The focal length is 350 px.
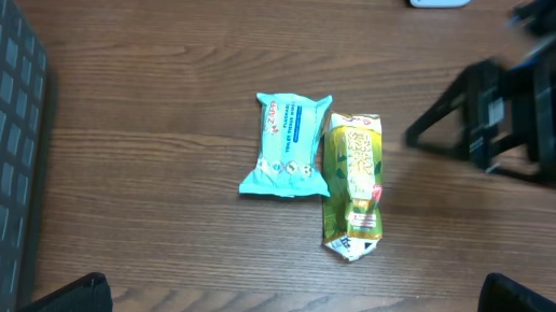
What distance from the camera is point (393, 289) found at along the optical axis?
1.046 ft

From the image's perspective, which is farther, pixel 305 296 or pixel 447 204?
pixel 447 204

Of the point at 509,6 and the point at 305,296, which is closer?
the point at 305,296

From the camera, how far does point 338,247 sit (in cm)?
31.7

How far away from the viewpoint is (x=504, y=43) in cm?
45.1

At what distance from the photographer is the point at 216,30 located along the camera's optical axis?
1.492 ft

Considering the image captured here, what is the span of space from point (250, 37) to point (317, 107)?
0.473 ft

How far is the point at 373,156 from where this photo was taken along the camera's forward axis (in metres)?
0.324

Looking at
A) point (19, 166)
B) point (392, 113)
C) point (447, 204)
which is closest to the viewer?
point (19, 166)

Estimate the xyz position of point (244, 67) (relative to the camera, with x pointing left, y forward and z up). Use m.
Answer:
(0.041, 0.430, 0.107)

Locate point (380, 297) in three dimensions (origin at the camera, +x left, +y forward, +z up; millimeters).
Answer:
(-96, 316, -132)

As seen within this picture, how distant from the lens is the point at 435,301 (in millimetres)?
314

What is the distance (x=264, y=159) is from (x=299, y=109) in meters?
0.068

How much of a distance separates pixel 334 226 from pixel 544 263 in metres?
0.213

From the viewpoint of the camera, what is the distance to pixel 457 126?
0.395m

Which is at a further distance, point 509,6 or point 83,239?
point 509,6

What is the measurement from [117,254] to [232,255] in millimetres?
108

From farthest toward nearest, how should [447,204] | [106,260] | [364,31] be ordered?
[364,31] > [447,204] > [106,260]

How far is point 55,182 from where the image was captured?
1.194 ft

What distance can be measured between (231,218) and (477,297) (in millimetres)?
282

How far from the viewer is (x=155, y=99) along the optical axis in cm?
40.9

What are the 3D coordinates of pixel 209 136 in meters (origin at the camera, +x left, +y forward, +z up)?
(0.075, 0.389, 0.022)

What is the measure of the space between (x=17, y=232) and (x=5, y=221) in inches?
0.78
